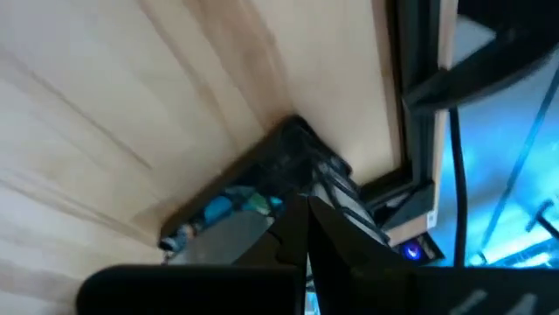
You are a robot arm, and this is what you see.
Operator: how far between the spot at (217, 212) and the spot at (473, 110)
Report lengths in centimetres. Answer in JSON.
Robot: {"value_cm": 188.0}
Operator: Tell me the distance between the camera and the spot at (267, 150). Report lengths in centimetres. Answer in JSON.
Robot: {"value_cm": 19.7}
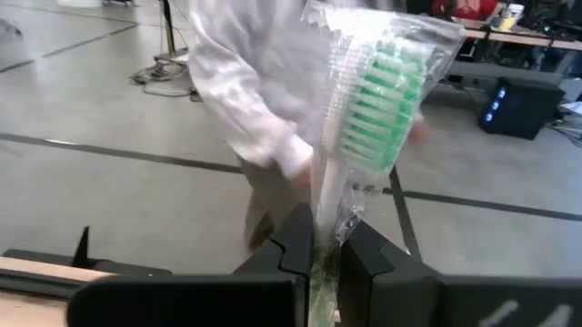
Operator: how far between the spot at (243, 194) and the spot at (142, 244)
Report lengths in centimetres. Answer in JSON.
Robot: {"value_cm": 60.6}
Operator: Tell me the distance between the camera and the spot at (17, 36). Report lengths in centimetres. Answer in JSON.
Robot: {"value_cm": 360.1}
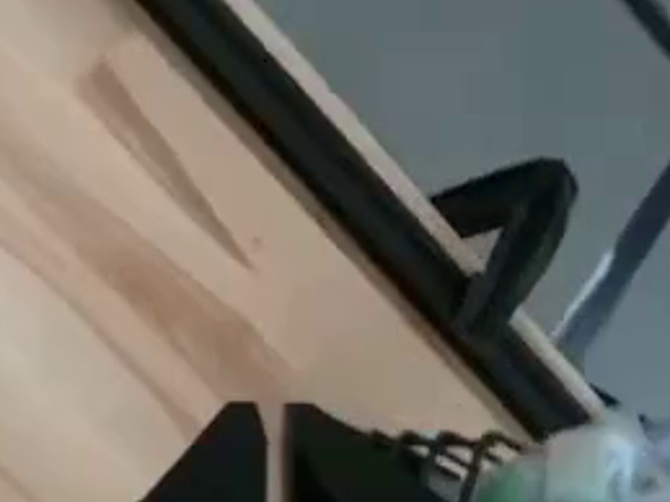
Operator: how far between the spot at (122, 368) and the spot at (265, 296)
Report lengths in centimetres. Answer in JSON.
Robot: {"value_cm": 7.0}
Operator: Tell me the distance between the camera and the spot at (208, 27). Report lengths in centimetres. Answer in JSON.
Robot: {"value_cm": 35.0}
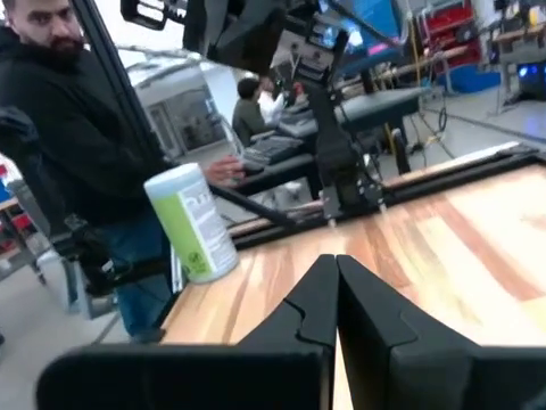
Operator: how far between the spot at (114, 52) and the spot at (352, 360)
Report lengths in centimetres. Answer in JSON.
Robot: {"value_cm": 78.0}
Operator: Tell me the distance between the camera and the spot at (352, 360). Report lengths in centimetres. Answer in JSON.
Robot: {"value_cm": 8.3}
